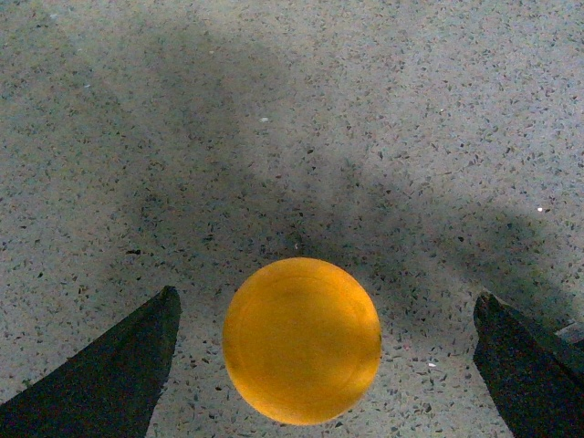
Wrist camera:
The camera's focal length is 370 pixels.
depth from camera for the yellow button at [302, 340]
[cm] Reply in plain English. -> The depth of the yellow button at [302, 340] is 8.4 cm.
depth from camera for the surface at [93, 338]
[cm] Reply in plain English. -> The depth of the surface at [93, 338] is 14.7 cm.
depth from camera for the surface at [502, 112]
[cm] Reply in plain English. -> The depth of the surface at [502, 112] is 17.8 cm.
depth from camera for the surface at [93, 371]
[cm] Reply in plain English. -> The depth of the surface at [93, 371] is 6.8 cm.
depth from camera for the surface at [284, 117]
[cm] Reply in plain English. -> The depth of the surface at [284, 117] is 18.2 cm.
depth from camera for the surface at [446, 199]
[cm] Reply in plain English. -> The depth of the surface at [446, 199] is 16.3 cm.
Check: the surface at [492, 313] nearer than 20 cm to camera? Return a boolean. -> true
